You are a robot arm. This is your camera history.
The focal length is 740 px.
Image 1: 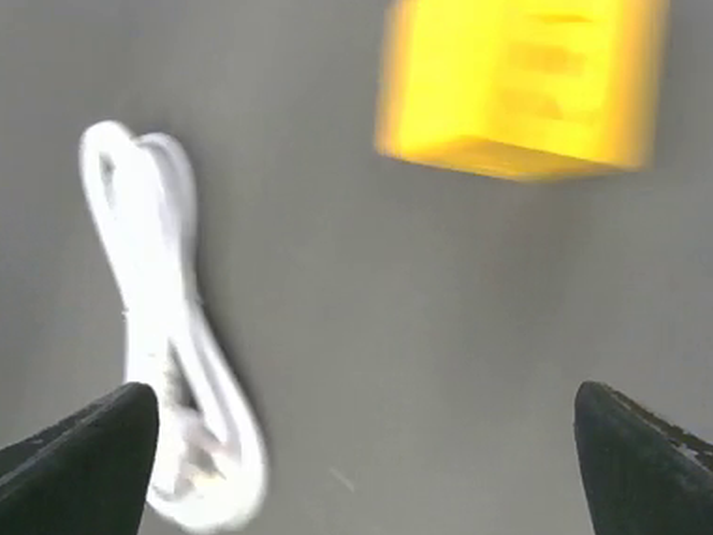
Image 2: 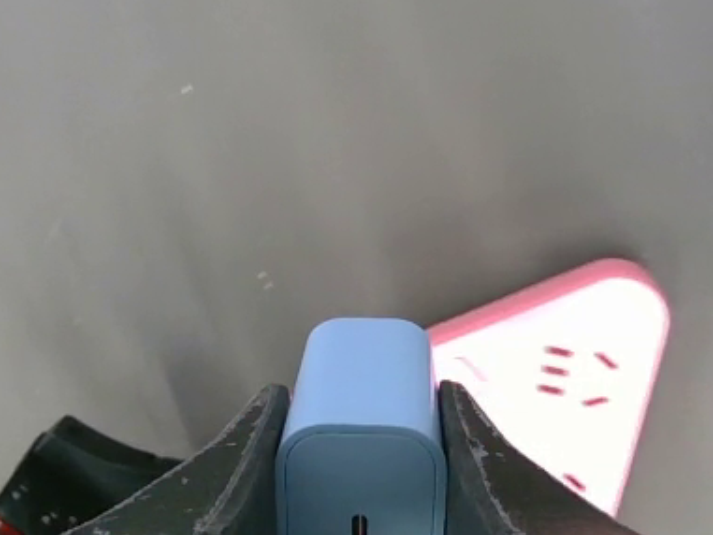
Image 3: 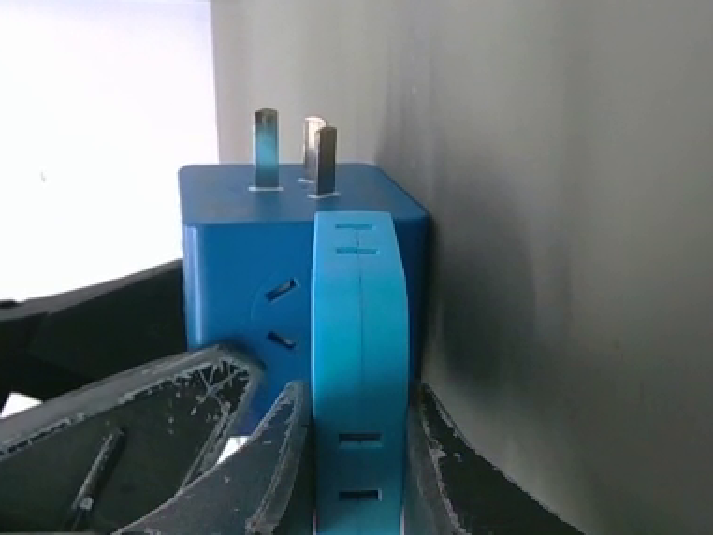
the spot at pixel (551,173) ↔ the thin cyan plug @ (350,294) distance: 41 mm
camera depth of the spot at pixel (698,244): 91 mm
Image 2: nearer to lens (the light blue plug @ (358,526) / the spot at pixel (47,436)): the light blue plug @ (358,526)
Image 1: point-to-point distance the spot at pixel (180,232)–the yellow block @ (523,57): 179 mm
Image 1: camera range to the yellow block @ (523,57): 233 mm
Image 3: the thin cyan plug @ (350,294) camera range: 122 mm
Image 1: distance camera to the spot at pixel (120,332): 359 mm
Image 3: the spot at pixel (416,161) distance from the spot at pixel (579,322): 83 mm
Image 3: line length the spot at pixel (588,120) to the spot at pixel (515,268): 35 mm
